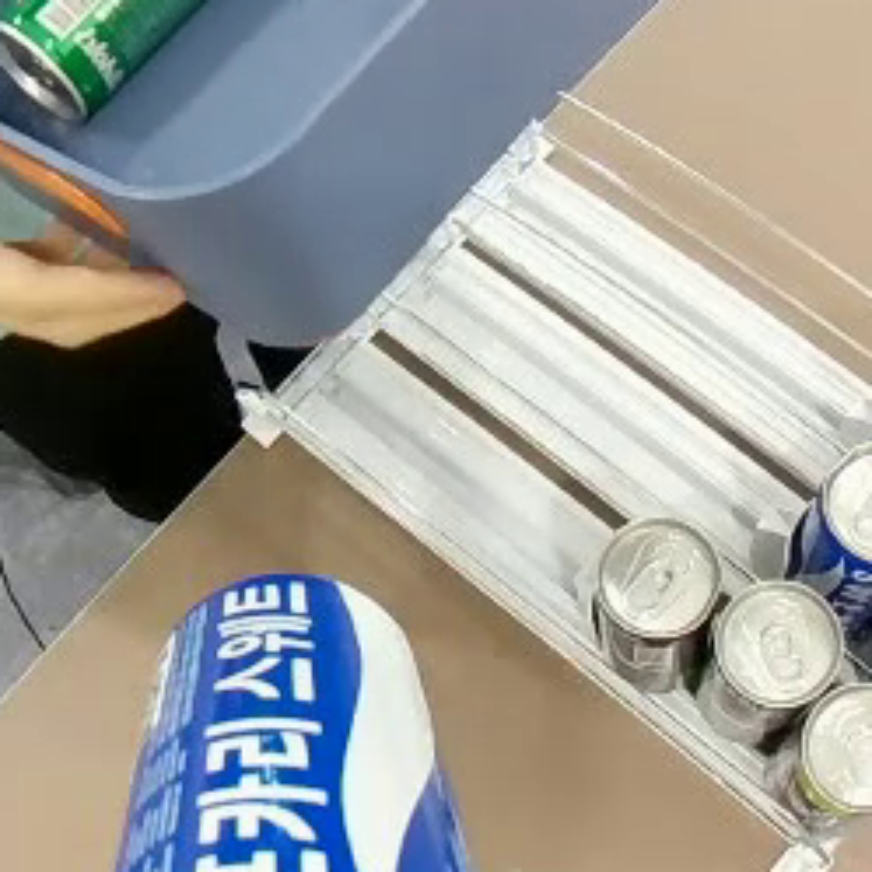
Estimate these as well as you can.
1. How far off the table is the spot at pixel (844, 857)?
Measured up from the table, the spot at pixel (844, 857) is at 0.000 m.
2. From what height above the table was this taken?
The lens's height over the table is 0.619 m.
